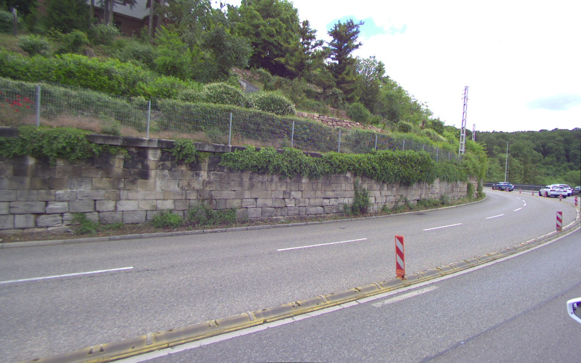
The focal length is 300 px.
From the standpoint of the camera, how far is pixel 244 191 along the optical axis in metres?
10.5

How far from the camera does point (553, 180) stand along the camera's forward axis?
42.5 m

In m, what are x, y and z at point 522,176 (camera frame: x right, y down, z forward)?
(55.65, -1.67, 72.11)

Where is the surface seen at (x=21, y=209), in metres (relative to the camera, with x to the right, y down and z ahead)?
(-6.79, 0.61, 7.45)

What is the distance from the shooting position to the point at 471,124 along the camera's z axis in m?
42.5

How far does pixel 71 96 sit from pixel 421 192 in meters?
17.0

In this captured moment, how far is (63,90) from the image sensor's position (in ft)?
27.4

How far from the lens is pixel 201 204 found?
9.67 metres

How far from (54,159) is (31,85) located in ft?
6.76

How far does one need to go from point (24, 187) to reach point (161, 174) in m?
3.16

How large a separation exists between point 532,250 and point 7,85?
13.5 m

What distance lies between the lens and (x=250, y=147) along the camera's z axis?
1028cm

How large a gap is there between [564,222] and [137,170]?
15570mm

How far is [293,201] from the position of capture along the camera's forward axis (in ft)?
38.3

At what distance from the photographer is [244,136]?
1105cm

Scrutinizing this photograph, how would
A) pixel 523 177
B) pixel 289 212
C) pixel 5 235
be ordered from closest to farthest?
pixel 5 235, pixel 289 212, pixel 523 177

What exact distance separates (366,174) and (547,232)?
6788mm

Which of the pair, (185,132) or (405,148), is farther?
(405,148)

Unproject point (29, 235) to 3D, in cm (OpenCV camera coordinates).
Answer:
(-650, 123, 736)

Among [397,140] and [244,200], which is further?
[397,140]

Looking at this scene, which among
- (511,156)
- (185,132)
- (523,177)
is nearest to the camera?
(185,132)

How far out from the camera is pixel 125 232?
8141 mm

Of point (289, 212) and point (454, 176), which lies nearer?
point (289, 212)
